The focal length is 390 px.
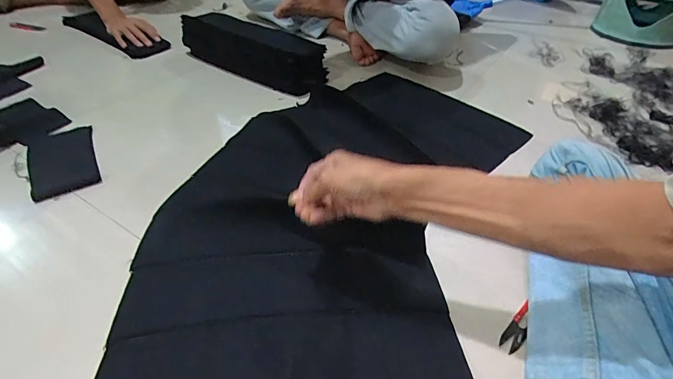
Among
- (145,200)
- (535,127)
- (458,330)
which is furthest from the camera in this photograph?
(535,127)

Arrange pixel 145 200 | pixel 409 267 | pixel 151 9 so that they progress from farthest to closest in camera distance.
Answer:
pixel 151 9
pixel 145 200
pixel 409 267

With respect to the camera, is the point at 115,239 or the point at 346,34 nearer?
the point at 115,239

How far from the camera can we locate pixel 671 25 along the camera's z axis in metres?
1.120

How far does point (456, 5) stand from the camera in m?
1.231

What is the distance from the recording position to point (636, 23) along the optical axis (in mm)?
1148

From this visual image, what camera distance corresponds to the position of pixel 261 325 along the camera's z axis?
446 millimetres

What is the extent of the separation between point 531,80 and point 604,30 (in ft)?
1.653

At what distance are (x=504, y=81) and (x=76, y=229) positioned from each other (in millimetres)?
933

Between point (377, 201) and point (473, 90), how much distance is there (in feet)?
2.123

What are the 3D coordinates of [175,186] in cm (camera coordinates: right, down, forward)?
(-26.2, -0.5, 63.3)

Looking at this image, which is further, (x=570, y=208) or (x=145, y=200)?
(x=145, y=200)

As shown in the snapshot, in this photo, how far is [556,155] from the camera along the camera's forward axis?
549mm

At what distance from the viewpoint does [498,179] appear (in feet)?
1.192

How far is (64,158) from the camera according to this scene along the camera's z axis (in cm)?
65.0

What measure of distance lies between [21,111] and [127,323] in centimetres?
54.9

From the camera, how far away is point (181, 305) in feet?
1.527

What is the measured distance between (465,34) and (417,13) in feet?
1.455

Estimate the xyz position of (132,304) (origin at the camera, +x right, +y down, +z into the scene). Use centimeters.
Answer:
(-24.6, 13.8, 46.7)

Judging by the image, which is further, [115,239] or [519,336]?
[115,239]

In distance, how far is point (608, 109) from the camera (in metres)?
0.839

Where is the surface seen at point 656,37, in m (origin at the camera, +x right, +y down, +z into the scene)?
(0.939, -0.447, 1.140)

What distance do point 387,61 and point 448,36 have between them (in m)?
0.155
